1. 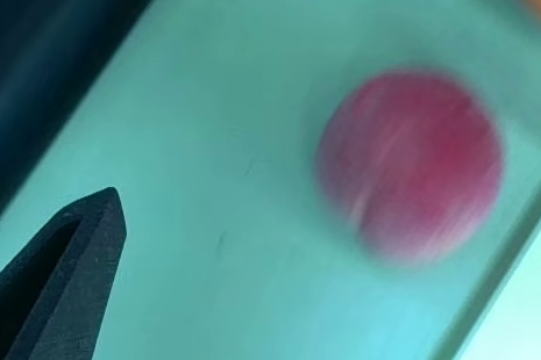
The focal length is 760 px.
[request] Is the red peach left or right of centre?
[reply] right
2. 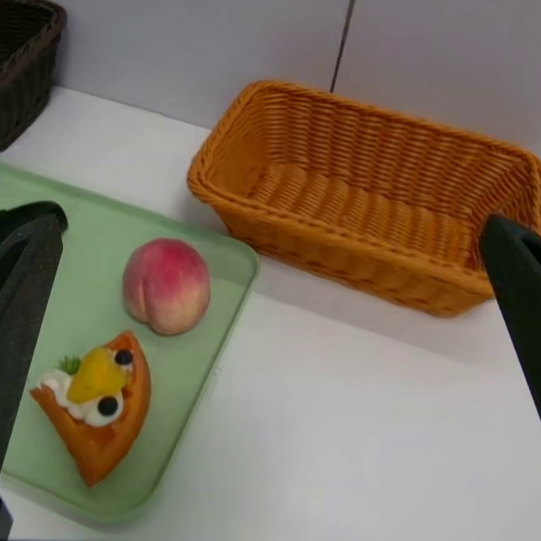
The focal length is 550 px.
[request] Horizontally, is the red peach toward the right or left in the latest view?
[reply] left
